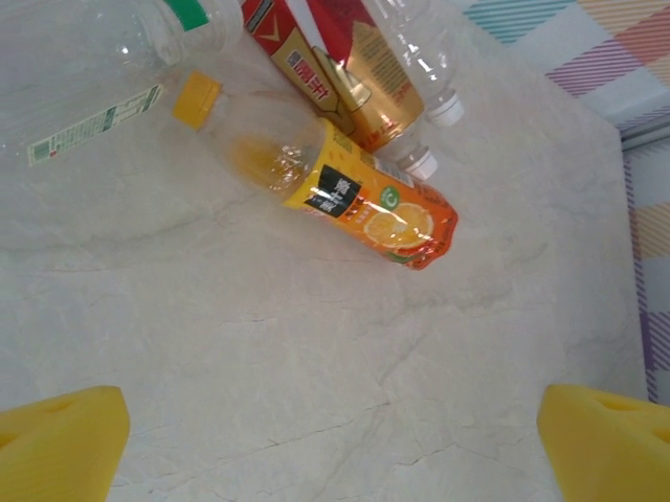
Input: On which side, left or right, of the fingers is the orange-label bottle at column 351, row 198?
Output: right
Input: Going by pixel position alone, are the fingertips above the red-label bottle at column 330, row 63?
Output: no
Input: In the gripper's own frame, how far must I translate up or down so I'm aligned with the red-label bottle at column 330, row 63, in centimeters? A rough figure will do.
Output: 7 centimeters up
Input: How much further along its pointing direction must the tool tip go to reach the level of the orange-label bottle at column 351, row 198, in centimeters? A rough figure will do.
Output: 18 centimeters
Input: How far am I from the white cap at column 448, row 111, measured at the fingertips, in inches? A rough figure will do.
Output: 13 inches
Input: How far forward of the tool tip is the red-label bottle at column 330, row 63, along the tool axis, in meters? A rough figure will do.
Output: 0.23 meters
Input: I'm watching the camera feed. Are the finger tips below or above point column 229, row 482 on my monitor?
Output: above
